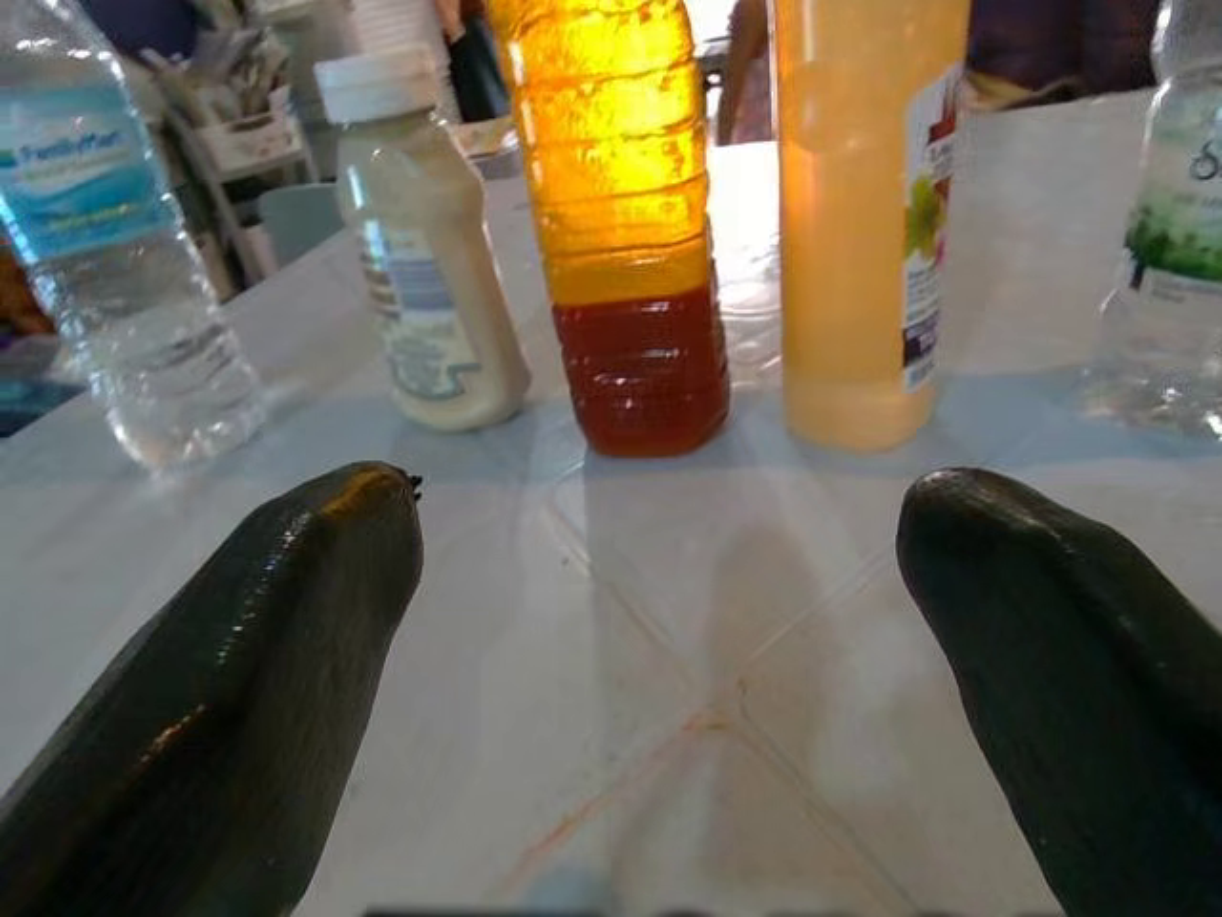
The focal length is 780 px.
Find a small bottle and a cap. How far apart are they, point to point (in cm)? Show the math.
Small bottle: at (409, 191), depth: about 27.0 cm
Cap: at (367, 86), depth: about 25.5 cm
Gap in the image plane: about 3.1 cm
Depth gap = 27.0 - 25.5 = 1.5 cm
Total distance = sqrt(gap in the image plane^2 + depth gap^2) = sqrt(3.1^2 + 1.5^2) = 3.4 cm
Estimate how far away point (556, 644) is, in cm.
21.1
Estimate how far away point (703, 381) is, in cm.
27.0
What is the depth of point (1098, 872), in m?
0.07
